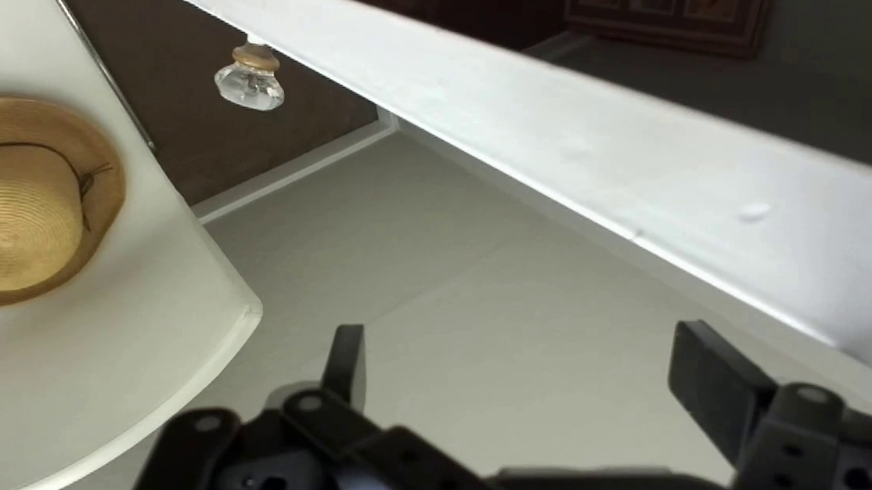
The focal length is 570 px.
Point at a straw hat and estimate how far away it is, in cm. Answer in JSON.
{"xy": [15, 167], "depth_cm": 68.7}
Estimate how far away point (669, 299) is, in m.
0.97
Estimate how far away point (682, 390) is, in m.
0.16
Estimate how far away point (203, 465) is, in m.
0.10
